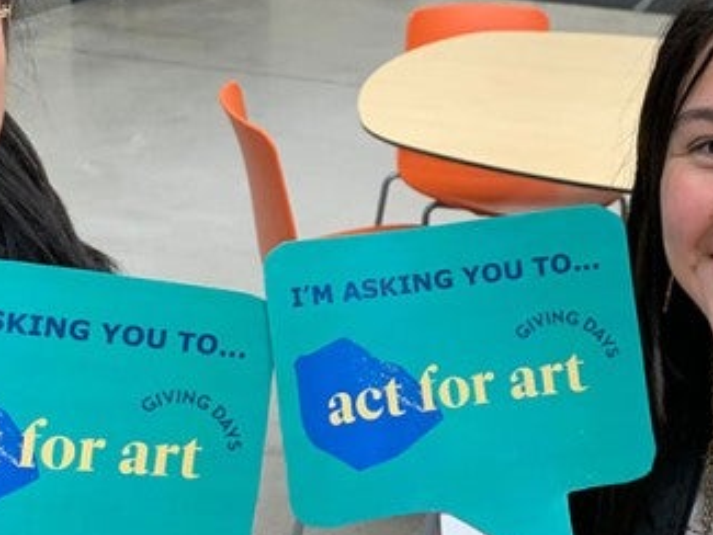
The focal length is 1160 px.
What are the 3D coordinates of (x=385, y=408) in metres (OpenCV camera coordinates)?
(0.02, 0.08, 0.70)

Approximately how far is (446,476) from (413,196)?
3000 millimetres

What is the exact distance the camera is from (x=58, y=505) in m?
0.67

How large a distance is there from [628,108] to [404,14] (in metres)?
3.51

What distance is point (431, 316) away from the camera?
702 mm

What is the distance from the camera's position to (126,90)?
4.49 m

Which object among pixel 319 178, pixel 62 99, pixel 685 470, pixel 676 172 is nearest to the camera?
pixel 676 172

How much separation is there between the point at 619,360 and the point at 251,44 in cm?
458

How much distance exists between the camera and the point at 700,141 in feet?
2.95

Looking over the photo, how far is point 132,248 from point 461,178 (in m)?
0.99

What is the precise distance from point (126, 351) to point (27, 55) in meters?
3.56

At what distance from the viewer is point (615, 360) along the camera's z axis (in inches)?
29.1

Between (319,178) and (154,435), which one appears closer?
(154,435)

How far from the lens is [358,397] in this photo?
70 cm

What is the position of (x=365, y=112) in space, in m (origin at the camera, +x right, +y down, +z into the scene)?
(0.02, -0.30, 2.25)

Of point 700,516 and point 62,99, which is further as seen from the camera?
point 62,99

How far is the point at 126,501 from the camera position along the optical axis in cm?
68

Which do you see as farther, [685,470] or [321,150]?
[321,150]

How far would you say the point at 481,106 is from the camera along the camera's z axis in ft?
7.60

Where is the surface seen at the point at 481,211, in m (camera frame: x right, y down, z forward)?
(0.28, -0.13, 2.65)

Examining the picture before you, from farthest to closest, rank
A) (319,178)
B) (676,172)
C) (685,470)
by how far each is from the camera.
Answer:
(319,178) > (685,470) > (676,172)

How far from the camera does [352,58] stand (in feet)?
16.3

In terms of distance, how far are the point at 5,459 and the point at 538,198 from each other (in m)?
2.07
